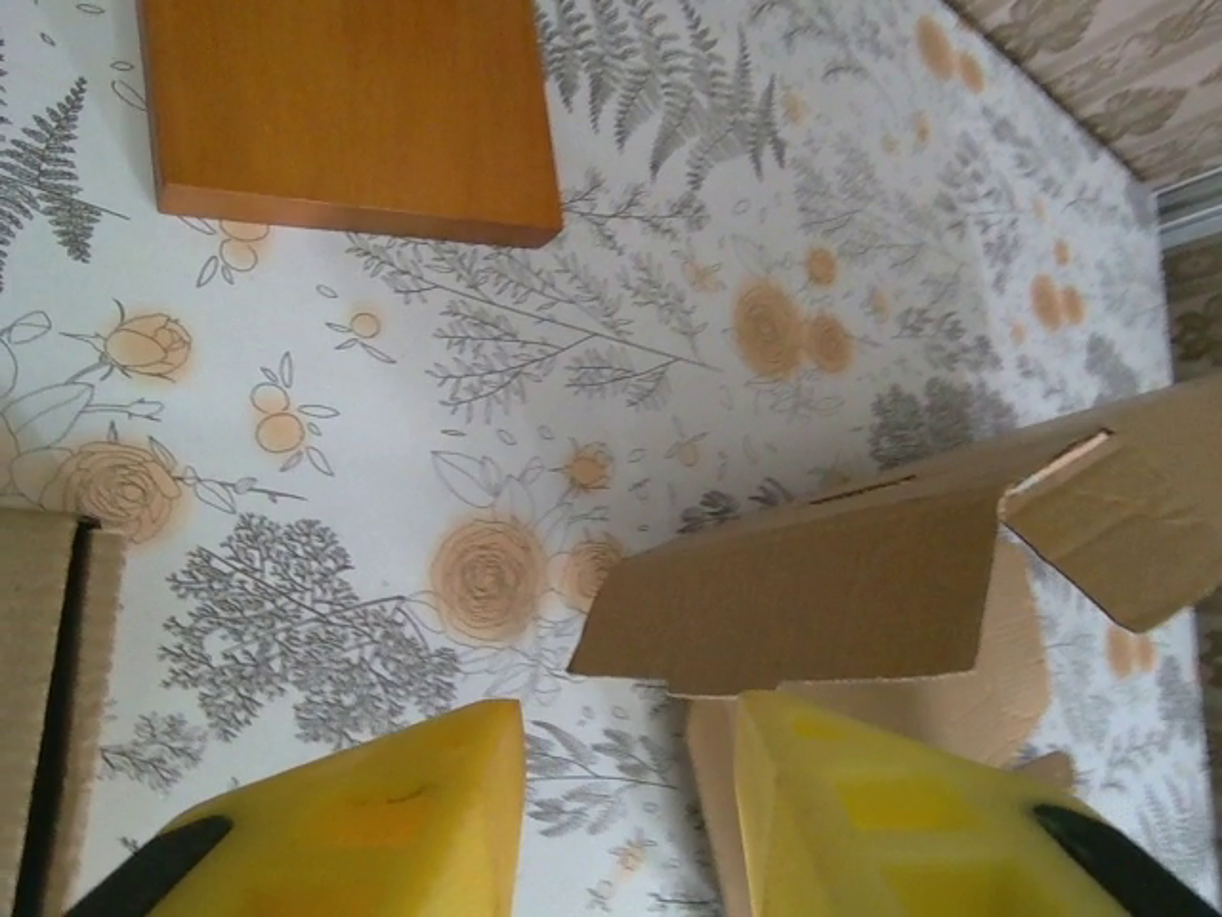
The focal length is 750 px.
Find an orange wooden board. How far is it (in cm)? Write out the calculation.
Position in the image: (346, 106)
Endpoints: (149, 124), (548, 124)
Apparent span = 548 - 149 = 399 px
Physical span: about 12.1 cm
Depth = focal length * physical span / apparent span = 750 * 12.1 / 399 = 22.7 cm
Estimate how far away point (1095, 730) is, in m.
0.464
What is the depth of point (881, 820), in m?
0.072
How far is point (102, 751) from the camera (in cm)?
17.8
